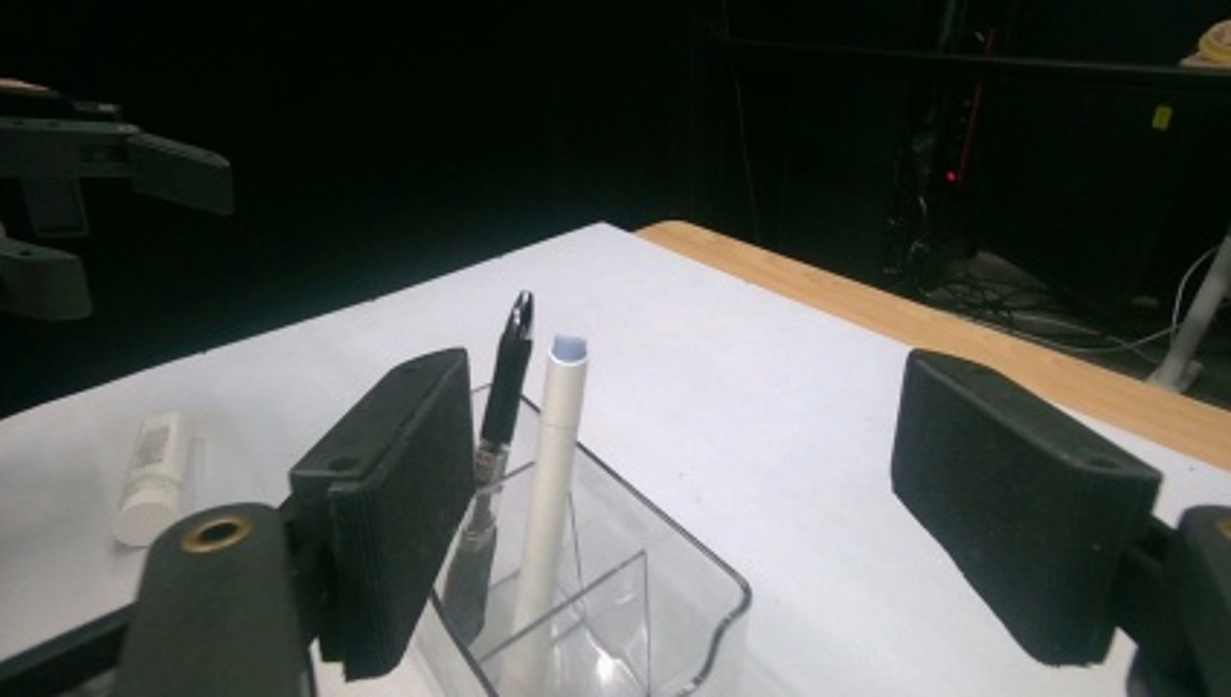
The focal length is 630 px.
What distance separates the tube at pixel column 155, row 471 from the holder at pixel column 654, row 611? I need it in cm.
27.7 centimetres
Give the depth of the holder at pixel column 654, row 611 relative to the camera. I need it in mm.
195 millimetres
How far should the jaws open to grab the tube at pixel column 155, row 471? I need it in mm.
29 millimetres
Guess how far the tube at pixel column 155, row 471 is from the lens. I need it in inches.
12.6 inches
